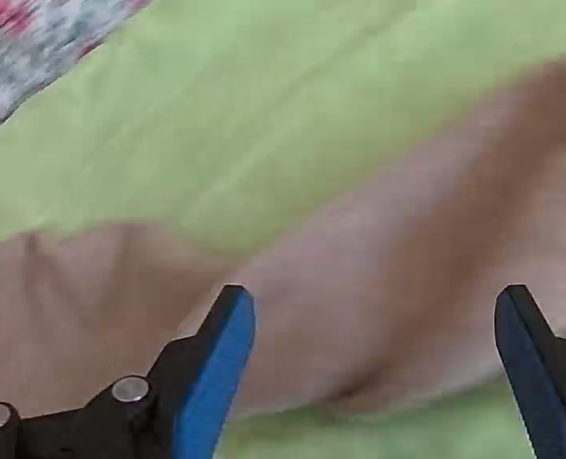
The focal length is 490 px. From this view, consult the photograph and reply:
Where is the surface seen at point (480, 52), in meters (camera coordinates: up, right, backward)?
(0.093, 0.103, -0.236)

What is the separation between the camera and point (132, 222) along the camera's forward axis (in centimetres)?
31.9

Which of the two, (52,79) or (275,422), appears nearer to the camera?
(275,422)

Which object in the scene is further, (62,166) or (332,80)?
(62,166)

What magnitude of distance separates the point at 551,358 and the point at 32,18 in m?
0.46

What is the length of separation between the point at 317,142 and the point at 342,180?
28 mm

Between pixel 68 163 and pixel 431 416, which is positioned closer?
pixel 431 416

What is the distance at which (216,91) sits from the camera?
0.31 m

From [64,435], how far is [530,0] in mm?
281

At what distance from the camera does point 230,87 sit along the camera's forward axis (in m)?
0.31

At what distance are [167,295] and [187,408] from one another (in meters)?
0.21

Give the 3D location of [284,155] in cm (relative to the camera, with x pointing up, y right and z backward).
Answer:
(3.9, 0.0, -26.5)

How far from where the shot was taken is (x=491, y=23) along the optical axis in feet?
0.78

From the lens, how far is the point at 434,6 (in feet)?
0.83

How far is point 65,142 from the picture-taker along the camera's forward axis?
1.250 ft

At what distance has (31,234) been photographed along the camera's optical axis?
0.38 metres

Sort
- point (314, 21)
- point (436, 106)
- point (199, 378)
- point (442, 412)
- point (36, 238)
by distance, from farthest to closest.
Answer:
point (36, 238) > point (314, 21) > point (436, 106) > point (442, 412) > point (199, 378)

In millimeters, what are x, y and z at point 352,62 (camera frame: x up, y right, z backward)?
(94, 38, -267)

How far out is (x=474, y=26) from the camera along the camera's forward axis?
0.790ft

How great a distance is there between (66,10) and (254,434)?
1.207 feet

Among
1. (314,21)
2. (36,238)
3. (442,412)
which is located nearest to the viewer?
(442,412)

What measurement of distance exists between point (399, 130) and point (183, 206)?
13.5 centimetres

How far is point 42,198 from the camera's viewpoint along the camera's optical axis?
38.2 centimetres
